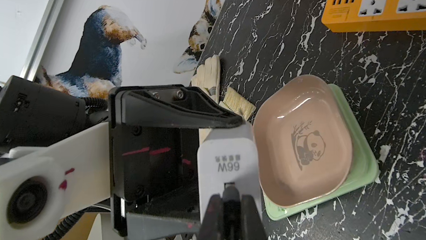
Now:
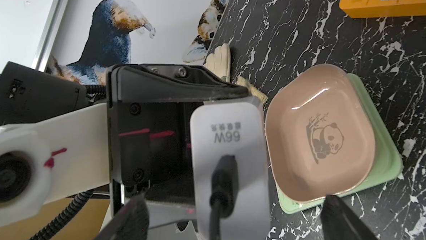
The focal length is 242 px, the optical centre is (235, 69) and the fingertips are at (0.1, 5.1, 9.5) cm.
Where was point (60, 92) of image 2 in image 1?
[62, 106]
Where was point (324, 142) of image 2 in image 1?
[307, 149]
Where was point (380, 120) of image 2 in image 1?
[359, 128]
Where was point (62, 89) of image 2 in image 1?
[64, 103]
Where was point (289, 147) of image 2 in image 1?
[275, 155]
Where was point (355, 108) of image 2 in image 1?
[336, 117]
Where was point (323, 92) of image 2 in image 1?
[306, 101]
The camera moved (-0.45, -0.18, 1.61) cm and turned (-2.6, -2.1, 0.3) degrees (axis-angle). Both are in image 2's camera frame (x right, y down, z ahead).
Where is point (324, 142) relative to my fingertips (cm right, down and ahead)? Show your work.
Match in image 1: (307, 149)
Lens distortion: small
Corrected for the turn = (307, 149) rotated by (2.6, 2.1, -0.3) degrees = (316, 137)
Parallax in x = 316 - 324 = -8 px, too small to triangulate
Estimated depth ~ 31.5 cm
Right of the camera ~ 11.6 cm
Down from the camera ~ 8.8 cm
Offset = (right, down, depth) - fingertips = (11.6, 8.8, 31.5) - (0.1, 5.1, 9.5) = (11.5, 3.7, 22.0) cm
Would closing now pinch that exact spot? no
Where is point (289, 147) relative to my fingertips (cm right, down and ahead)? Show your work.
Match in image 1: (275, 155)
Lens distortion: small
Corrected for the turn = (275, 155) rotated by (2.6, 2.1, -0.3) degrees = (284, 143)
Parallax in x = 284 - 289 = -5 px, too small to triangulate
Estimated depth ~ 34.8 cm
Right of the camera ~ 7.8 cm
Down from the camera ~ 10.4 cm
Offset = (right, down, depth) - fingertips = (7.8, 10.4, 34.8) - (0.1, 5.1, 9.5) = (7.7, 5.3, 25.3) cm
Would closing now pinch that exact spot? no
